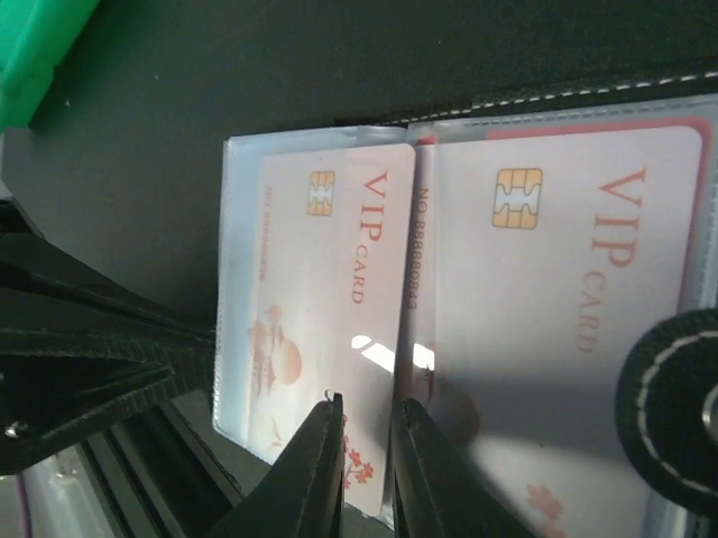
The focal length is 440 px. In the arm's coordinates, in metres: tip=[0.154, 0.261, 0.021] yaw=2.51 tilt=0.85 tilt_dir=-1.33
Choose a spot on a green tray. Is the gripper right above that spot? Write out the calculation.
Green tray: at (38, 28)
Going straight down, the gripper lands at: (386, 416)
Error right in the image ≈ -0.239 m
Error up in the image ≈ 0.183 m
Image right, in the arm's axes = (cos(yaw), sin(yaw)) = (cos(2.51), sin(2.51)) = (-0.807, 0.590)
Image up, in the arm's axes = (-sin(yaw), cos(yaw)) = (-0.590, -0.807)
Move = error right · image right + error up · image up = -0.239 · (-0.807, 0.590) + 0.183 · (-0.590, -0.807) = (0.085, -0.289) m
Target = tip + move = (0.154, 0.261) + (0.085, -0.289) = (0.239, -0.028) m
Distance to move = √(0.085² + (-0.289)²) = 0.301 m
Lined up (within 0.02 m)? 0.301 ≥ 0.02, so no
